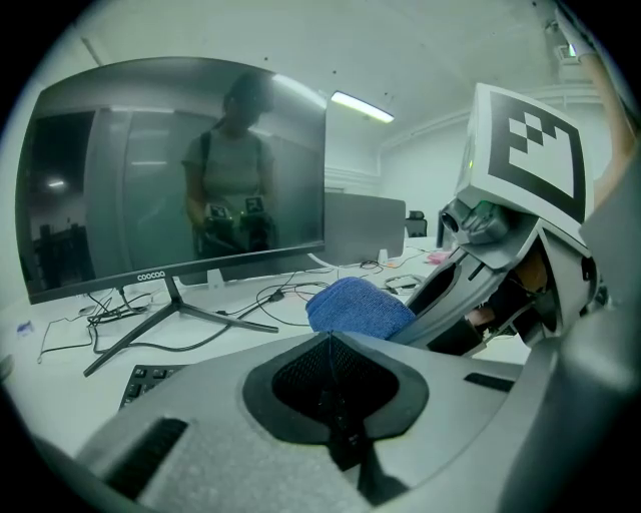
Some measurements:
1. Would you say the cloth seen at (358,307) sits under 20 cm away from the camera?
yes
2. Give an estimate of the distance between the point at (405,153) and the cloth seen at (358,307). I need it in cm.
approx. 384.3 cm
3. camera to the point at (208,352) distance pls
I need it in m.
approx. 0.156 m
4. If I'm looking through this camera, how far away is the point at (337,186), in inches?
approx. 139.8 in
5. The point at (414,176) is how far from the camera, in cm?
approx. 266.1 cm
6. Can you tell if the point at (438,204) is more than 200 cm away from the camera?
yes
